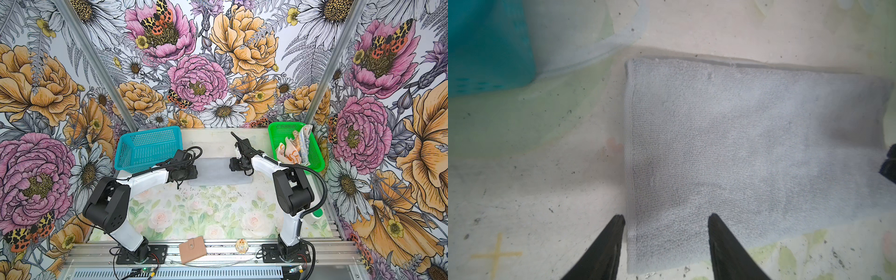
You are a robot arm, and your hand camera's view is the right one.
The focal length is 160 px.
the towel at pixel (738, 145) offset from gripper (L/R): right 7 cm
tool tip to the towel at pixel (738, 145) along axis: 7 cm
